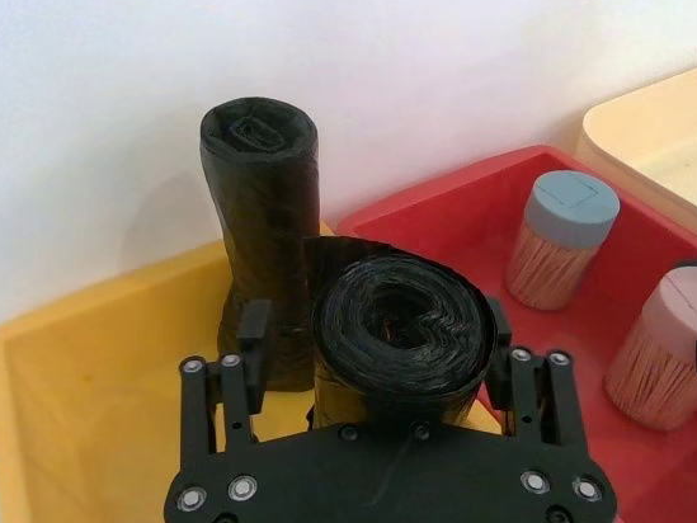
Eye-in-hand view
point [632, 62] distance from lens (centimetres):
39.7
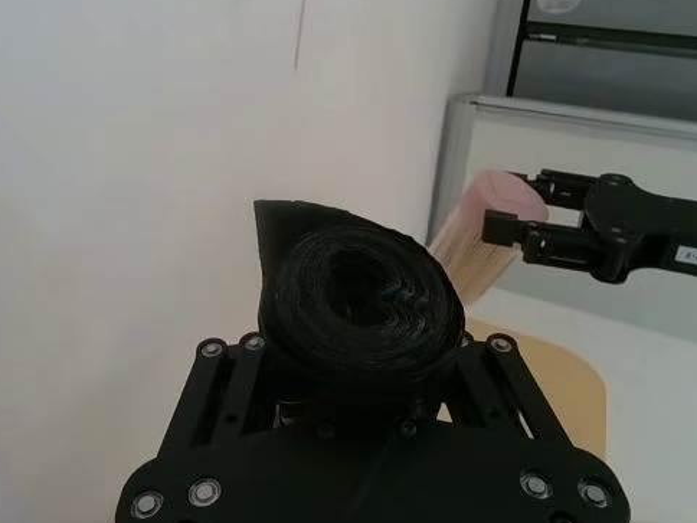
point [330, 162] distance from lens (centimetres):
47.6
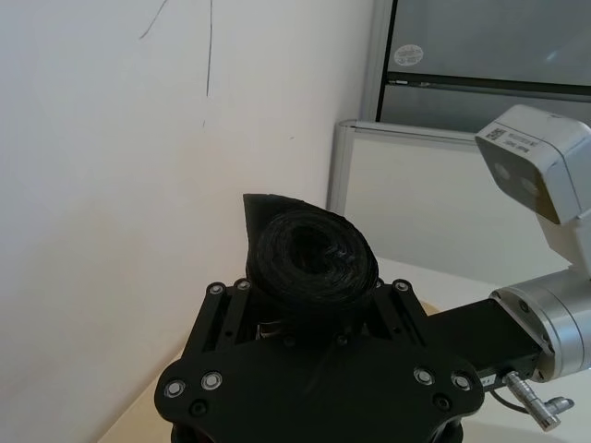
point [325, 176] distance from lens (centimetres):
75.7
